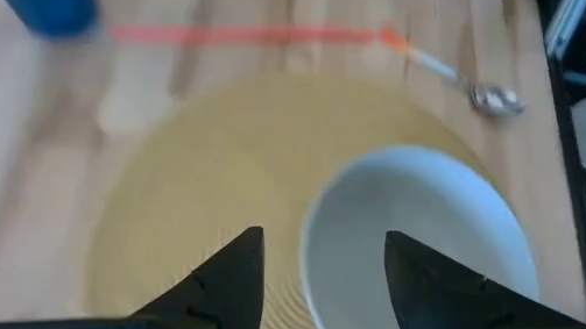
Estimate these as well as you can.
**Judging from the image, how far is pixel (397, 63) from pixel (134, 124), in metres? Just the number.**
0.269

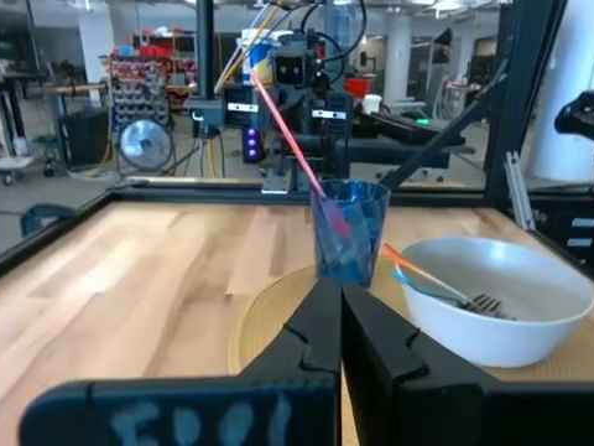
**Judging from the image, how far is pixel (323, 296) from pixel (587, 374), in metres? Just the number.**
0.342

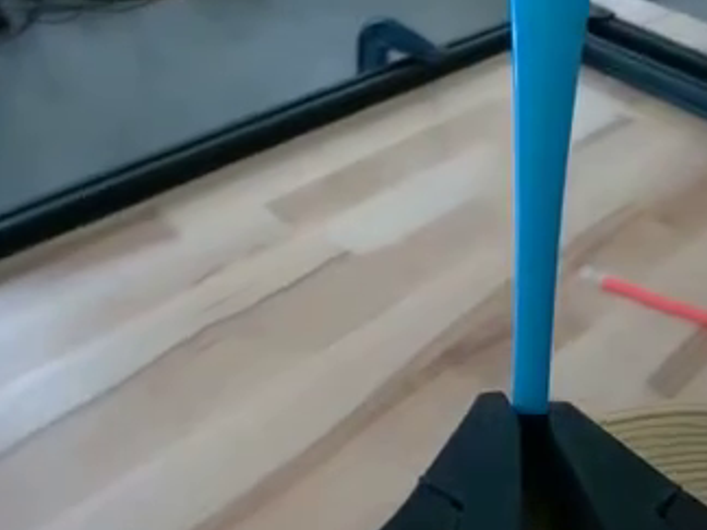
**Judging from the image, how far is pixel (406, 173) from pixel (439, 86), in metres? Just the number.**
0.135

